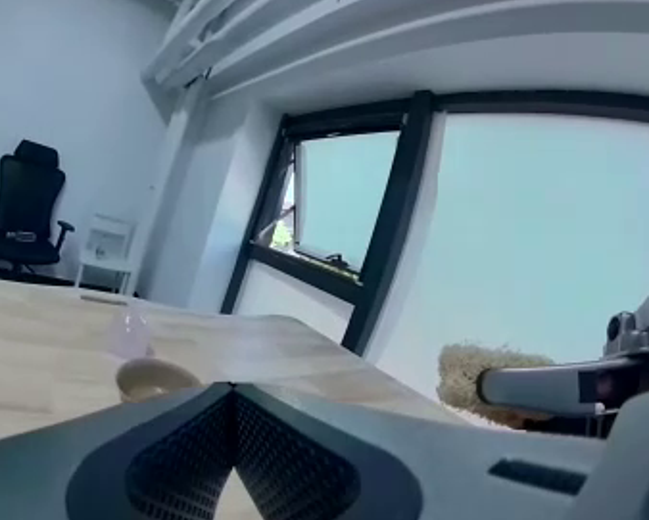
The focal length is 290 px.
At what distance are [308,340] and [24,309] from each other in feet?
2.46

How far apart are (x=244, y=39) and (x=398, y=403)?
1.78 meters

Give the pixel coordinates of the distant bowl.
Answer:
(156, 380)

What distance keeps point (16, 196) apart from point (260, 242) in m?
1.84

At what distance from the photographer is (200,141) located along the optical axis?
6.711ft

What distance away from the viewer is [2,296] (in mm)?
332

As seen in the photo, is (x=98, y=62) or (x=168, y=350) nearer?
(x=168, y=350)

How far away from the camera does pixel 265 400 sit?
9.5 centimetres

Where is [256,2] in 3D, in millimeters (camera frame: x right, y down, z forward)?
(-242, -1230, 1071)

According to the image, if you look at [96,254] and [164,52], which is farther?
[96,254]

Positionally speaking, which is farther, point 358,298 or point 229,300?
point 229,300

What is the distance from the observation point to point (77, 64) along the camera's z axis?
1.44 metres

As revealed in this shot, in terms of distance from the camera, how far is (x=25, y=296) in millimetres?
381

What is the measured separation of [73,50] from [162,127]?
1020mm

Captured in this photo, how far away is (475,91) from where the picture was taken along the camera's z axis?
1.10 m

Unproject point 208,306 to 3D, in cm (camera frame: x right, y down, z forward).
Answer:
(-73.2, 30.8, 174.7)

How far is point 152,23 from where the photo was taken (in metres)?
1.78

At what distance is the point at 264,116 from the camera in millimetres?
1702
